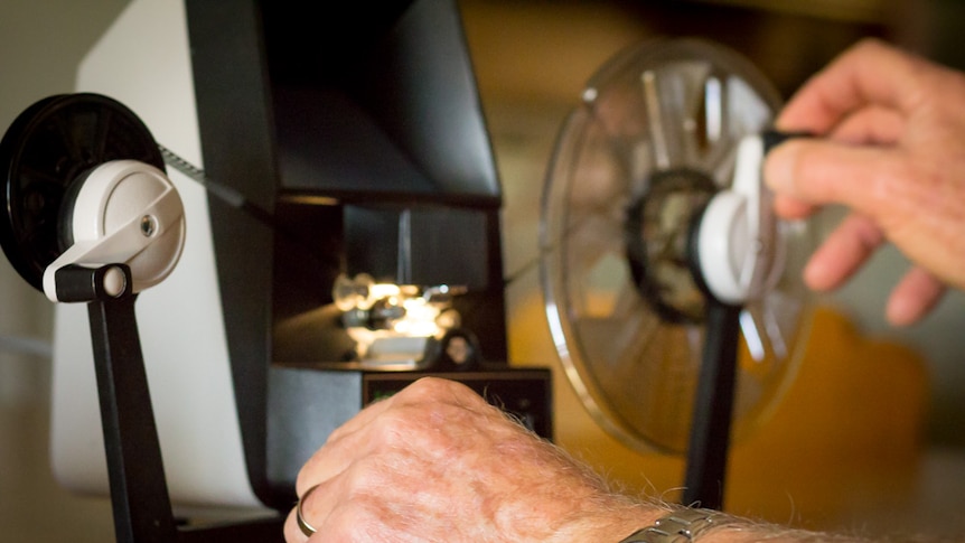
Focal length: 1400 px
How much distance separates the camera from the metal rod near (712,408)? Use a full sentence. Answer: In this image, the depth of the metal rod near (712,408) is roughly 549 mm.
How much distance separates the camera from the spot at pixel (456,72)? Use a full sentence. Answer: In this image, the depth of the spot at pixel (456,72) is roughly 512 mm.
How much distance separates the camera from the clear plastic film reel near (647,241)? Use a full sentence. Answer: In this image, the depth of the clear plastic film reel near (647,241) is roughly 581 mm.
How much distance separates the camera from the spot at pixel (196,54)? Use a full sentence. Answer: In this image, the depth of the spot at pixel (196,54) is roughly 480 mm.
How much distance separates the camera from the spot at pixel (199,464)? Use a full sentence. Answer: In this image, the depth of the spot at pixel (199,464) is roughly 479 mm.
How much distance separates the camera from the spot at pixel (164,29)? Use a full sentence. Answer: In this image, the depth of the spot at pixel (164,29) is roughly 486 mm.
